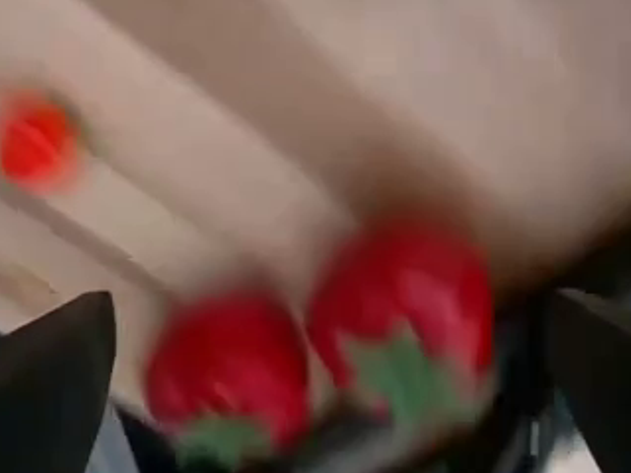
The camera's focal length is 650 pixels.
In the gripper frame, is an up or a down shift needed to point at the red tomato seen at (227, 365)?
Down.
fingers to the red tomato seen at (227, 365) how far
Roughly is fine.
Roughly 15 cm.
